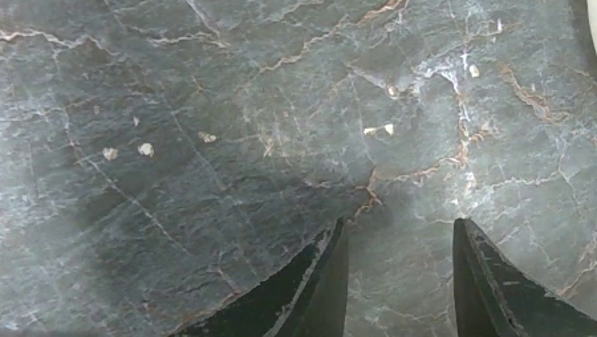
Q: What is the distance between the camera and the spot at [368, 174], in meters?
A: That's 0.154 meters.
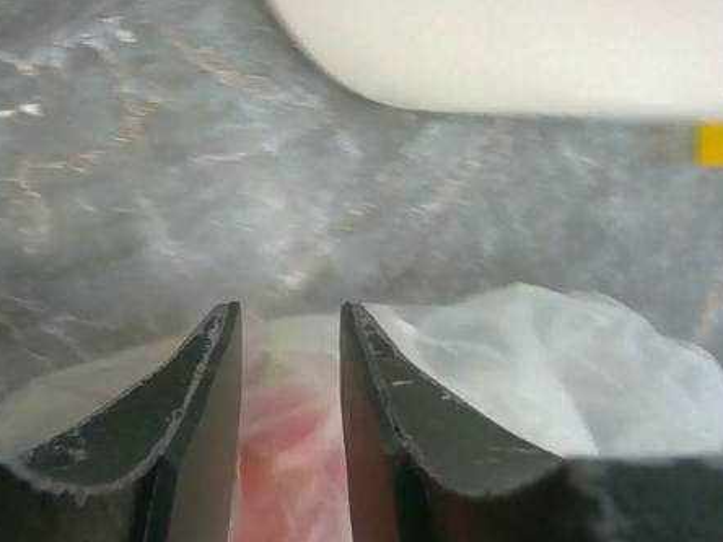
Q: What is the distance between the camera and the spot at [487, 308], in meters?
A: That's 0.274 meters.
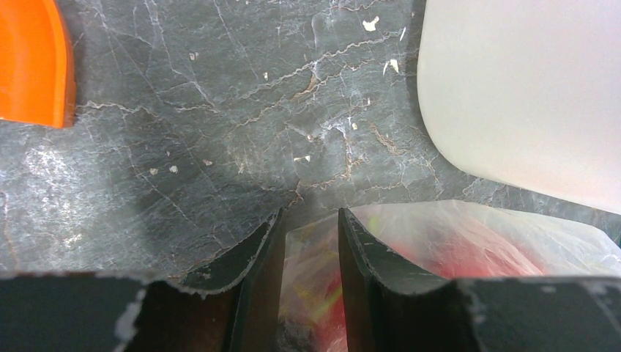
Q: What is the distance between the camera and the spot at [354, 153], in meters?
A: That's 0.169 meters.
